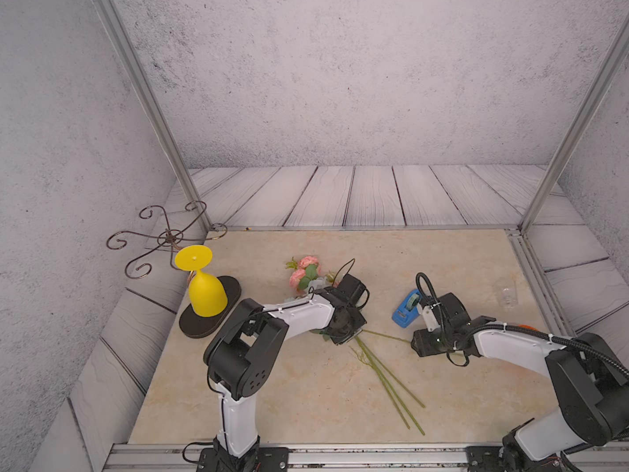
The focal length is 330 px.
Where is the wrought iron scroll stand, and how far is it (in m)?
(170, 237), 0.774 m
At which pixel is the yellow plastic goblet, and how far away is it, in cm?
(206, 295), 77.0 cm
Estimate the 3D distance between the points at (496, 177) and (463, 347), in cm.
68.1
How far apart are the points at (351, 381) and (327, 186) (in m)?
0.63
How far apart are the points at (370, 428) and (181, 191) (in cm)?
92.2
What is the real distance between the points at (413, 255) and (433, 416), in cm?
51.9
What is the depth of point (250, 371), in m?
0.49
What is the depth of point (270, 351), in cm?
50.9
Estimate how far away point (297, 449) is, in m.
0.78
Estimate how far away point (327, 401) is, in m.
0.84
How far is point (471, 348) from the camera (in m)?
0.67
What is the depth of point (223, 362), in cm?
50.7
